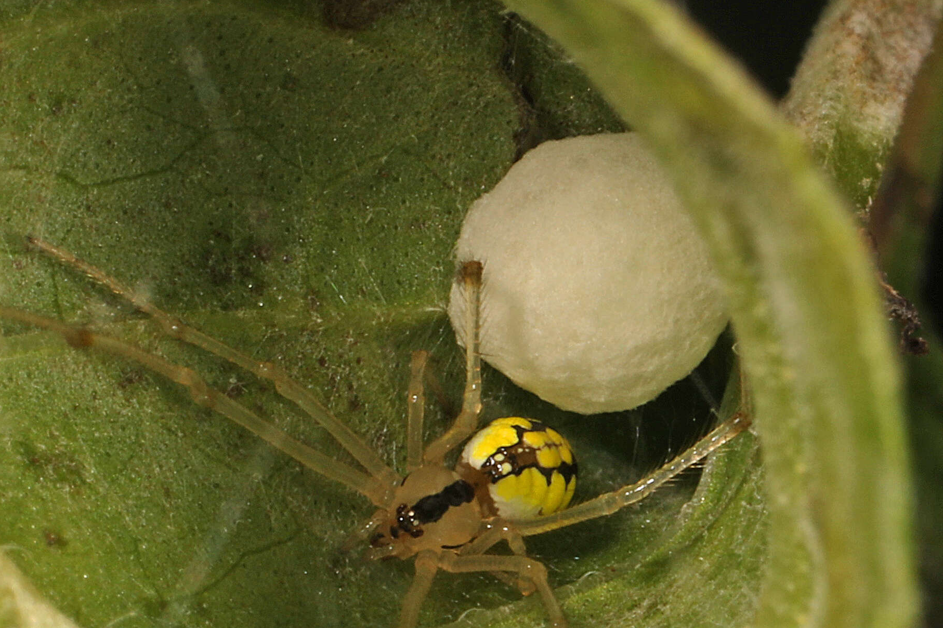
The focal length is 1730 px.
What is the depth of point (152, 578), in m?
0.031
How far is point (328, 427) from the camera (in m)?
0.036
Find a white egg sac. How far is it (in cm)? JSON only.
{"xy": [591, 277], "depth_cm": 3.5}
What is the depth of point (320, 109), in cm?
3.4
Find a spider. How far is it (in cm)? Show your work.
Position in the image: (417, 498)
Opposite edges: (2, 306), (561, 610)
Span in the image = √((561 − 2)² + (610 − 306)²) = 636 px
True span ≈ 1.4 cm
Distance = focal length × true span ÷ span in the image = 1730 × 1.4 ÷ 636 = 3.8 cm
